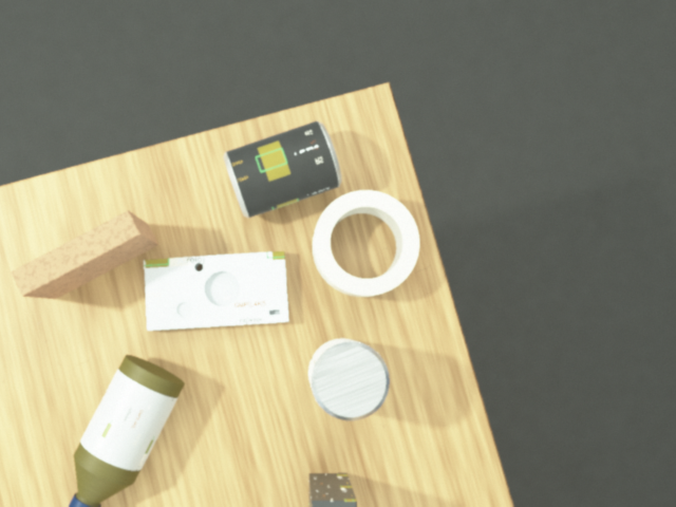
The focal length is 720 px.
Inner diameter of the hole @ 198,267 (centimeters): 1.0
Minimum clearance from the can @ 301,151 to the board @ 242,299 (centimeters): 3.8
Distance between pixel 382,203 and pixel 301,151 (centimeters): 10.1
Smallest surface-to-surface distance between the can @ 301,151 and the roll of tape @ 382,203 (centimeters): 1.2
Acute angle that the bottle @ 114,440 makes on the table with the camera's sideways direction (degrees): 64
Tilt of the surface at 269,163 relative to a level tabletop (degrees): 5
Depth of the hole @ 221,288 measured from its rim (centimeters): 0.8
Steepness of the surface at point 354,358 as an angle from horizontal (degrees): 0
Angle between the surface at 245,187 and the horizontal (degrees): 19
